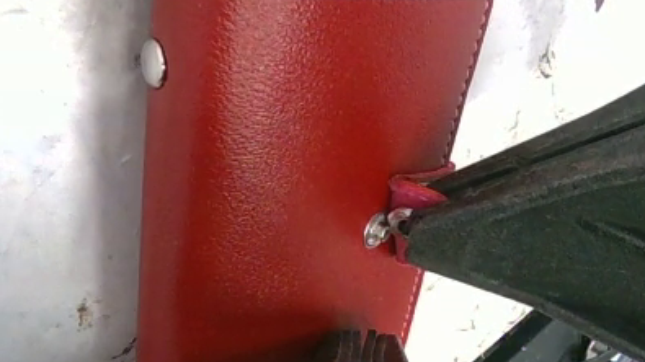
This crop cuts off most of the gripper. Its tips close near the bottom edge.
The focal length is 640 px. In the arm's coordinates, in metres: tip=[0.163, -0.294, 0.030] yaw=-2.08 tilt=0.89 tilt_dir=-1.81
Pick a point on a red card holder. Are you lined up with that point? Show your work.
Red card holder: at (317, 79)
Going straight down, the gripper lands at: (305, 311)
Gap right in the picture ≈ -0.011 m
Gap up in the picture ≈ 0.068 m
Picture right, in the arm's axes = (cos(yaw), sin(yaw)) = (cos(-2.08), sin(-2.08)) = (-0.487, -0.873)
Picture up, in the arm's axes = (-sin(yaw), cos(yaw)) = (0.873, -0.487)
Move = gap right × picture right + gap up × picture up = -0.011 × (-0.487, -0.873) + 0.068 × (0.873, -0.487) = (0.065, -0.024) m
Target = tip + move = (0.163, -0.294) + (0.065, -0.024) = (0.228, -0.318) m
Length of the move = √(0.065² + (-0.024)²) = 0.069 m
Lined up (within 0.02 m)? 0.069 ≥ 0.02, so no
